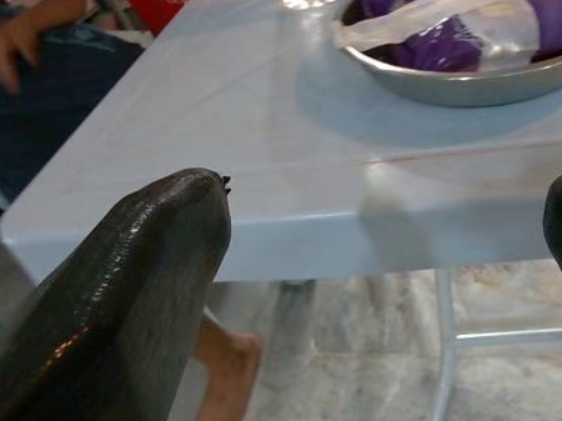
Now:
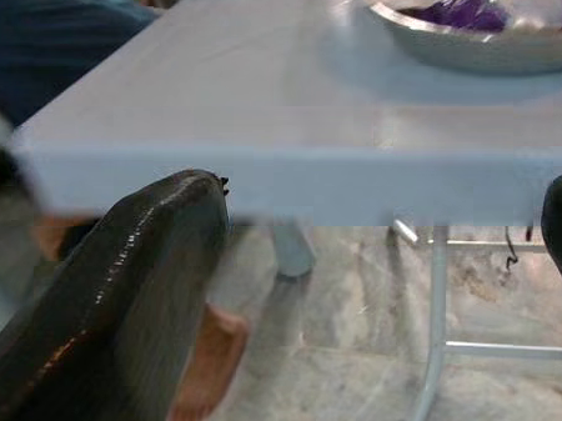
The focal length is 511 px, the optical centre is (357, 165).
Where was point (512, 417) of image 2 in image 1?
[530, 399]
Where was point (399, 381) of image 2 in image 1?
[414, 378]
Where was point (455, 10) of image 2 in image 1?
[430, 42]
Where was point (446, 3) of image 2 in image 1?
[420, 34]
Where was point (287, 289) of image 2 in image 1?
[294, 298]
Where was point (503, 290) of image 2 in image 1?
[507, 274]
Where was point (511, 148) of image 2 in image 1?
[503, 189]
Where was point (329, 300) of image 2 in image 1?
[336, 304]
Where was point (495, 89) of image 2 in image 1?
[479, 121]
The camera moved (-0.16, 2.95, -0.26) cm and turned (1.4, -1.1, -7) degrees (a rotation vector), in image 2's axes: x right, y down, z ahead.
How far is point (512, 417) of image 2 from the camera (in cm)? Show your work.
Same point in image 1: (530, 399)
Lens distortion: small
Corrected for the turn = (530, 399) rotated by (-1.4, 1.1, 7) degrees = (512, 436)
Parallax in y = 436 − 417 = 19 px
Pixels from centre = 436 − 165 = 271 px
Depth = (focal length × move down − pixels from centre × move ahead) / parallax = (511 × 2.95 − 271 × (-0.26)) / 19 = (1507.45 − (-70.46)) / 19 = 1577.91 / 19 = 83.0 cm
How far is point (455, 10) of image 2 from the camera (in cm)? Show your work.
Same point in image 1: (430, 42)
Lens distortion: small
Corrected for the turn = (430, 42) rotated by (-1.4, 1.1, 7) degrees = (453, 65)
Parallax in y = 65 − 10 = 55 px
Pixels from centre = 65 − 165 = -100 px
Depth = (focal length × move down − pixels from centre × move ahead) / parallax = (511 × 2.95 − (-100) × (-0.26)) / 55 = (1507.45 − 26) / 55 = 1481.45 / 55 = 26.9 cm
